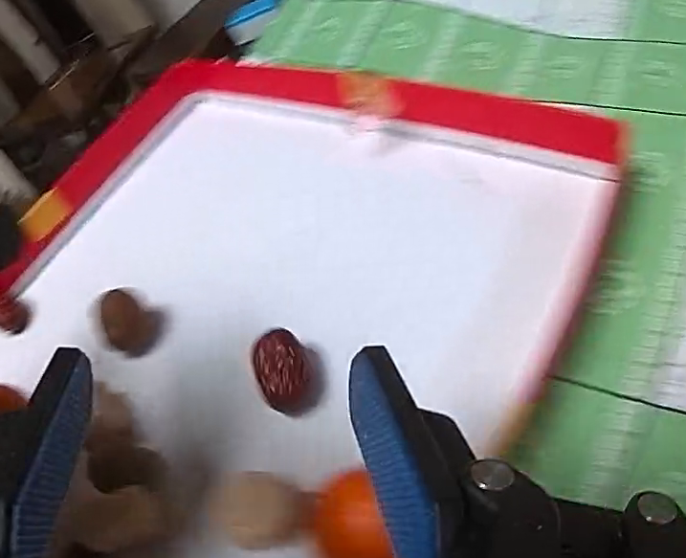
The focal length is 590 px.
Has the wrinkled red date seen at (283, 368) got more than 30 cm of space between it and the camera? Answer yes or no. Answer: no
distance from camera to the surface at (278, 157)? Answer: around 27.8 cm
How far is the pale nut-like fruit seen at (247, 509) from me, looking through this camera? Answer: around 16.1 cm
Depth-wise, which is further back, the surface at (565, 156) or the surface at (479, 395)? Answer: the surface at (565, 156)
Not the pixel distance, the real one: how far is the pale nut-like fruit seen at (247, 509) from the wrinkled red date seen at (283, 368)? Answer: around 4.7 cm
